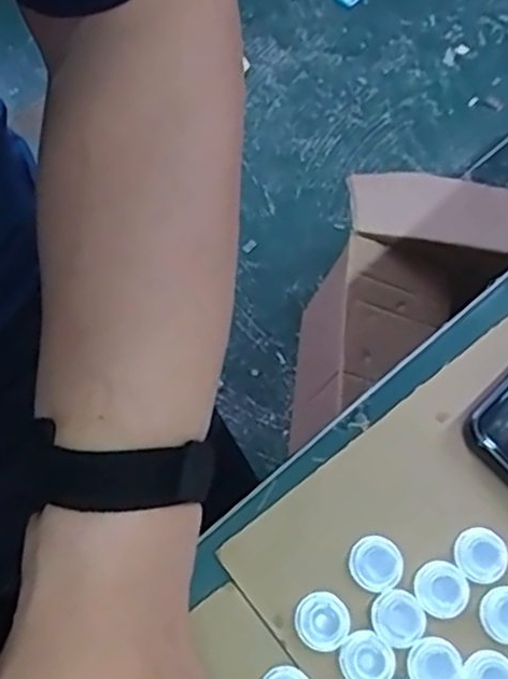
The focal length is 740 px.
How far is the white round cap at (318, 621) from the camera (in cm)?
31.2
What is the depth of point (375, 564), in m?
0.317
